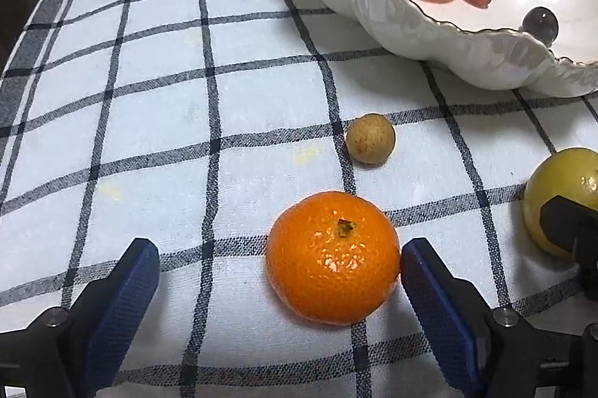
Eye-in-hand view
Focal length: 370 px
Prompt: Estimate the distance from the camera to the big orange at (x=333, y=256).
Response: I'd say 10.6 cm.

Prompt: How much jaw opening does the big orange at (x=333, y=256) require?
Response: That'd be about 4.4 cm.

Prompt: Distance between the big orange at (x=333, y=256) and the checked cloth at (x=164, y=109) please
Response: About 12.5 cm apart.

